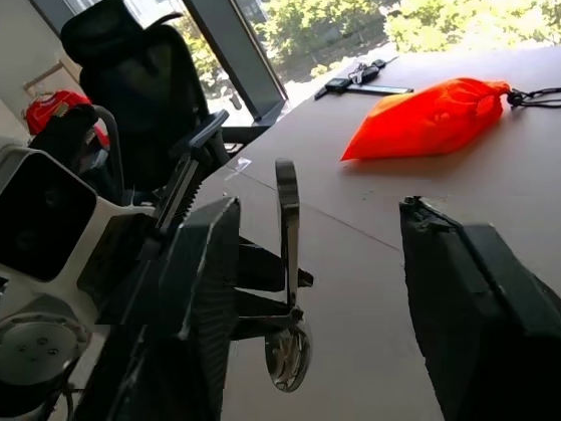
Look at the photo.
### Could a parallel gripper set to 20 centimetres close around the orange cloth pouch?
Yes.

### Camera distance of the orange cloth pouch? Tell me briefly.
It's roughly 45.7 centimetres from the lens.

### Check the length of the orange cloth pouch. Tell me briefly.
I make the orange cloth pouch about 18.8 centimetres.

